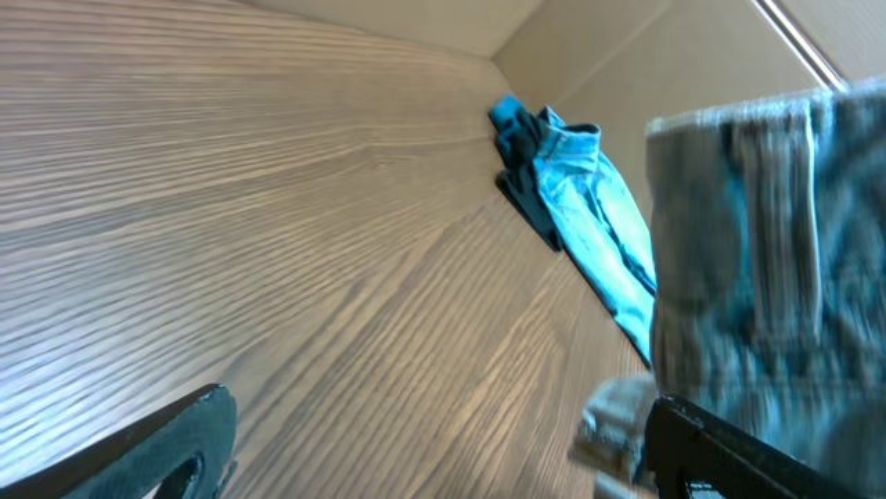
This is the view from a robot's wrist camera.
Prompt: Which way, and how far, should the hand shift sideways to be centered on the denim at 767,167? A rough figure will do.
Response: Right 0.08m.

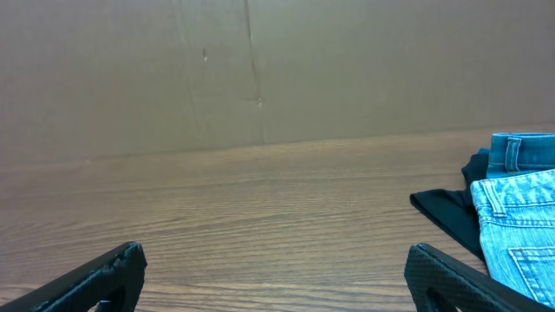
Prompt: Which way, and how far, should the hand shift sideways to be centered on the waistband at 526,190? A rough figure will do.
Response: Right 0.28m.

